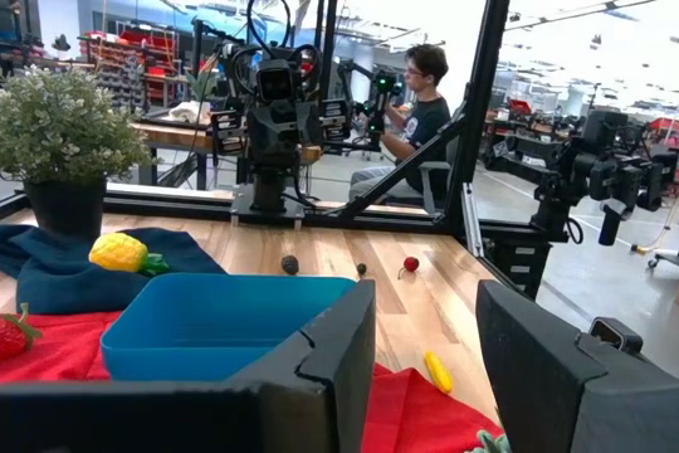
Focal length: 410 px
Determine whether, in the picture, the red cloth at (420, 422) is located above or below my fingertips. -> below
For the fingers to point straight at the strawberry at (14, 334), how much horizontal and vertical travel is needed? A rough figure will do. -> left 32 centimetres and down 14 centimetres
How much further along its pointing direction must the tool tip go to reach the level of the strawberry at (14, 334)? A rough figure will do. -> 18 centimetres
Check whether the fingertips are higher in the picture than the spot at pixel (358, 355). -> yes
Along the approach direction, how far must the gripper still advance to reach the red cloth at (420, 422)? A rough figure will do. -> 16 centimetres
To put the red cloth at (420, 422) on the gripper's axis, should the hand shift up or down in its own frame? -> down
